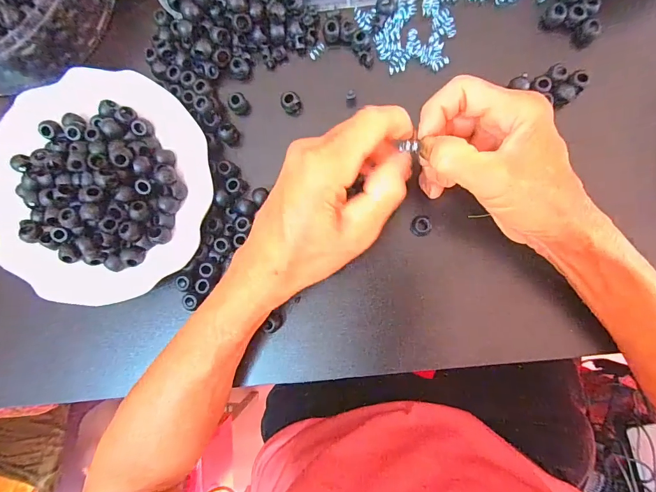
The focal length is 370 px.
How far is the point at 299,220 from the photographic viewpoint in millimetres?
203

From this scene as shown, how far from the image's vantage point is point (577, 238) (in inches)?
8.01

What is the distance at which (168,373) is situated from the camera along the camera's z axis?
0.866 feet

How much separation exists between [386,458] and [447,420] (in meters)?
0.097

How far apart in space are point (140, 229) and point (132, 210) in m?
0.015

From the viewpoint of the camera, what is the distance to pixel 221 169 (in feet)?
1.003

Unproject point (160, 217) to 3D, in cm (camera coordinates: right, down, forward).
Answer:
(-12.9, -2.2, 29.5)

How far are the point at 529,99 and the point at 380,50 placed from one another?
0.456ft

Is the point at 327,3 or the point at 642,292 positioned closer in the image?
the point at 642,292

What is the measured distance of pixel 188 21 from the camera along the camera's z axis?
0.959 ft

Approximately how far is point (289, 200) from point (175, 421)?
0.593 ft

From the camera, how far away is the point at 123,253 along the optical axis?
0.296 meters

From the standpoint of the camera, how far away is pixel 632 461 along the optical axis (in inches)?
23.17

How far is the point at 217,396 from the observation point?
0.270m

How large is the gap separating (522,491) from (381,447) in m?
0.120

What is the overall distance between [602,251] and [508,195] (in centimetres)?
6.5

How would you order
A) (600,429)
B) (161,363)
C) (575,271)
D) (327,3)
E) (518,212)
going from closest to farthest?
(518,212) → (575,271) → (161,363) → (327,3) → (600,429)

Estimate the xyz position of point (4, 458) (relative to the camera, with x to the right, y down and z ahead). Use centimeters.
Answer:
(-61.7, 40.7, 74.4)

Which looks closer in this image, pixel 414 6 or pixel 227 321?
pixel 227 321

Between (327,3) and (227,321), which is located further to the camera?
(327,3)

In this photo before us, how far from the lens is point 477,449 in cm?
34.2

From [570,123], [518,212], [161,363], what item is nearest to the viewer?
[518,212]

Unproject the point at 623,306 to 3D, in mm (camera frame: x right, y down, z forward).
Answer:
(188, 39, 222)
